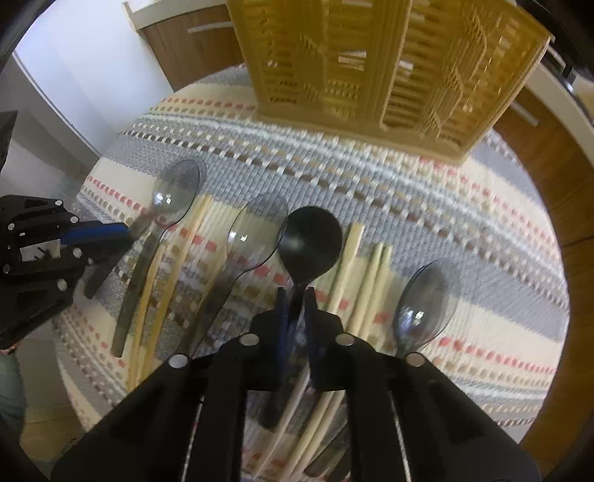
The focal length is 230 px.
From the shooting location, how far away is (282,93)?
140 millimetres

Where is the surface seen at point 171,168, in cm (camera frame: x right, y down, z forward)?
(-10.8, -6.4, 16.9)

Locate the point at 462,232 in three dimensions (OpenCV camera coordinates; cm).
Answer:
(12.1, -0.7, 13.4)

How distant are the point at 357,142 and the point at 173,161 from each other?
0.509ft

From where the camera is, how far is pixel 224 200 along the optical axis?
0.155 metres

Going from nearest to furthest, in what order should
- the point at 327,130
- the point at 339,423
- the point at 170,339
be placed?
the point at 339,423
the point at 170,339
the point at 327,130

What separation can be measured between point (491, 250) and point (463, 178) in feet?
0.204

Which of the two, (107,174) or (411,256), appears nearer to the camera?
(411,256)

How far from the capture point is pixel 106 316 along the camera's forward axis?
0.138 metres

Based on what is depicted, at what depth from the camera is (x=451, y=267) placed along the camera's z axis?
129mm

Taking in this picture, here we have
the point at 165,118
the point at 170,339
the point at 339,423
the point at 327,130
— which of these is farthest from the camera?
the point at 165,118

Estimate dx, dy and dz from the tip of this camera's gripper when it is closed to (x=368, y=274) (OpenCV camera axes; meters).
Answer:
(0.043, -0.017, 0.002)

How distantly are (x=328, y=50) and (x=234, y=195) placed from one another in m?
0.115

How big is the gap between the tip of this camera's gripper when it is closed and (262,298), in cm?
2.2

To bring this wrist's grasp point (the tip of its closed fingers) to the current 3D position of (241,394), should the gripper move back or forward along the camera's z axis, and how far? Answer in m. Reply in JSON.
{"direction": "back", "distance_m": 0.075}

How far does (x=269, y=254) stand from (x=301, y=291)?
0.099 feet

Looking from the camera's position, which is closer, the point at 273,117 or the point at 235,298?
the point at 235,298

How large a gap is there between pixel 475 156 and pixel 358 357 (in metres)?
0.202

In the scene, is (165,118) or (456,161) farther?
(165,118)

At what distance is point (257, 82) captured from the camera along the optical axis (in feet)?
0.440

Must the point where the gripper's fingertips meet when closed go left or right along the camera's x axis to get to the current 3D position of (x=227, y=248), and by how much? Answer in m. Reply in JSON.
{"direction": "left", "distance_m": 0.046}

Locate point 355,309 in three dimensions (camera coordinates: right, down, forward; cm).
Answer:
(3.5, 4.0, 12.8)

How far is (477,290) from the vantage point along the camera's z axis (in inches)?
4.81

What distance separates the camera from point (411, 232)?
13.8cm

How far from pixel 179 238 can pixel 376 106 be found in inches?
6.42

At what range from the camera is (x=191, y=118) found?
0.606ft

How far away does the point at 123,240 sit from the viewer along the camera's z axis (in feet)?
0.451
